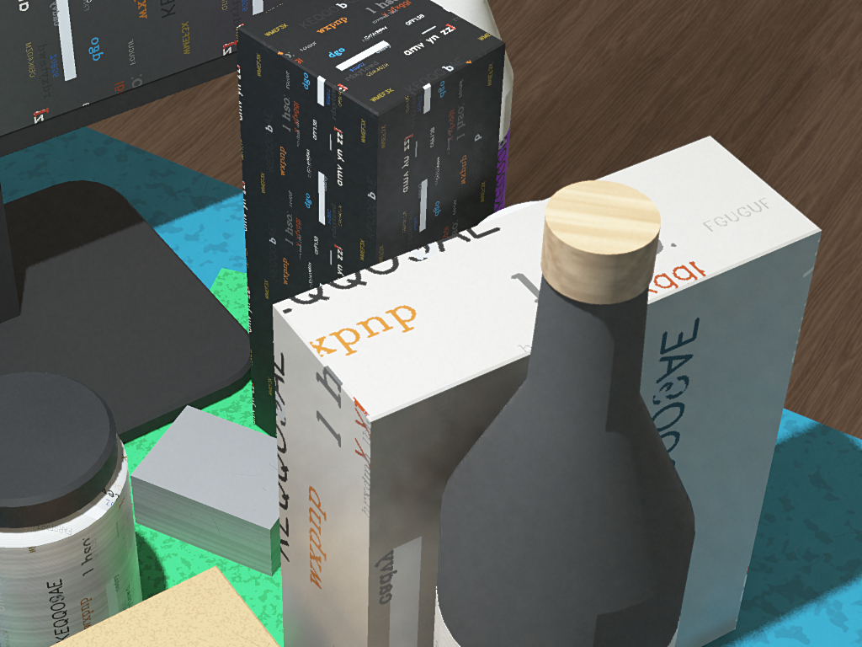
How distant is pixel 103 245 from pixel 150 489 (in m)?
0.177

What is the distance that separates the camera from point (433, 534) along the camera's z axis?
625mm

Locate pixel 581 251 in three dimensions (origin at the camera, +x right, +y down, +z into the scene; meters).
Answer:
(0.038, -0.018, 0.492)

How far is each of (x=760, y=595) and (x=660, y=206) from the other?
222 millimetres

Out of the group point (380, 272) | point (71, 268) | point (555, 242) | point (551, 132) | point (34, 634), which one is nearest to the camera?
point (555, 242)

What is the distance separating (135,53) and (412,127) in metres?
0.183

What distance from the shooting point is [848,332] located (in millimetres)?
2212

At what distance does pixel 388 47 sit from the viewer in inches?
28.08

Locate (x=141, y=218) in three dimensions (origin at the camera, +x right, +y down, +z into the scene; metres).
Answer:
(-0.142, -0.051, 0.949)

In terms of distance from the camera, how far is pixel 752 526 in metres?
0.741

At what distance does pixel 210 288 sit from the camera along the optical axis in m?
0.928

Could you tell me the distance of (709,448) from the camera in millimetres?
688

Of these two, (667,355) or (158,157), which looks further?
(158,157)

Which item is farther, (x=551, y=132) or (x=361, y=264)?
(x=551, y=132)

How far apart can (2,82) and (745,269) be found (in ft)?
1.100

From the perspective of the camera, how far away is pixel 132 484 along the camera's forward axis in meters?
0.802

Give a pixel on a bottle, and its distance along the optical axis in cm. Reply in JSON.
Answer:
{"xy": [572, 460], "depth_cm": 53.6}

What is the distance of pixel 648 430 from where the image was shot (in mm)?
548
